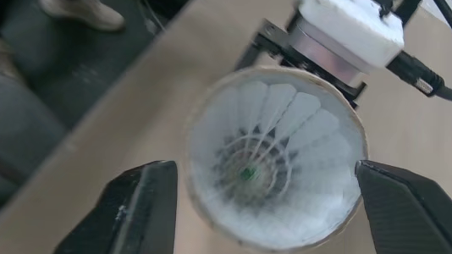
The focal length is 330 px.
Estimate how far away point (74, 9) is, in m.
1.086
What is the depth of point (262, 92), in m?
0.132
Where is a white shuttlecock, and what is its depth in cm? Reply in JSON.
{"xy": [277, 140], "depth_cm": 15.1}
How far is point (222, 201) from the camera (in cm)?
14.1
